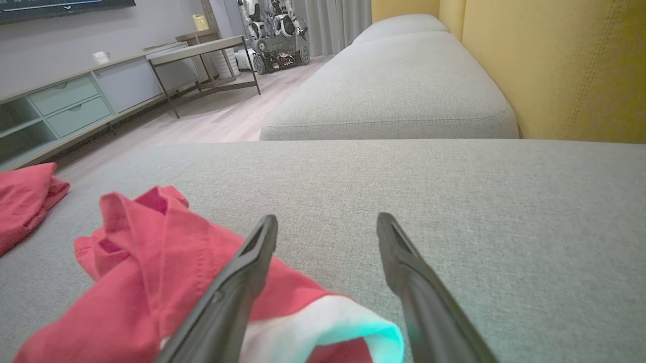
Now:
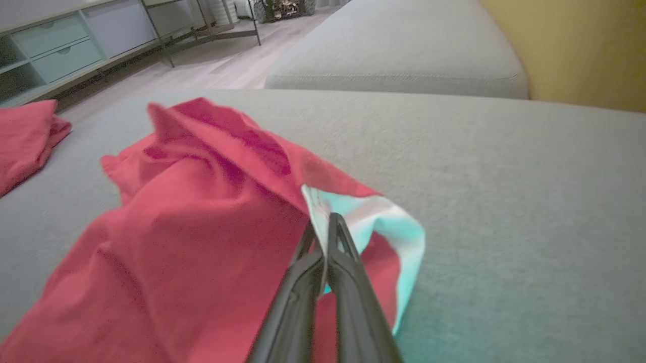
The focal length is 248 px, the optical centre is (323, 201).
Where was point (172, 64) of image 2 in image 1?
[178, 115]
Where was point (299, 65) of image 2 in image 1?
[292, 115]
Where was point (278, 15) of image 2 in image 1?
[276, 66]
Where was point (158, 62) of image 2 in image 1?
[164, 114]
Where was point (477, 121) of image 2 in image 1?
[466, 168]
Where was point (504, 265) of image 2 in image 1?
[508, 342]
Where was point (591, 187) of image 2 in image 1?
[594, 237]
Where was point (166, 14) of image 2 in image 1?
[172, 71]
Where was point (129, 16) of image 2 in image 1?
[137, 75]
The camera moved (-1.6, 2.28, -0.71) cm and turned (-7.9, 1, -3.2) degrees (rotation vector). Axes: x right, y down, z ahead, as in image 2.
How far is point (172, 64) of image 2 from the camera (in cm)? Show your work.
Match in image 1: (178, 115)
Lens distortion: small
With the camera's turn undone = (178, 115) rotated by (7.9, -1, 3.2) degrees = (169, 64)
Shift in x = 169 - 172 = -3 px, too small to triangulate
Depth ≈ 191.8 cm
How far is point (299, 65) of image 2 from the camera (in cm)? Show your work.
Match in image 1: (292, 115)
Lens distortion: small
With the camera's turn undone = (292, 115) rotated by (7.9, -1, 3.2) degrees = (292, 72)
Shift in x = 292 - 299 = -7 px, too small to triangulate
Depth ≈ 54.8 cm
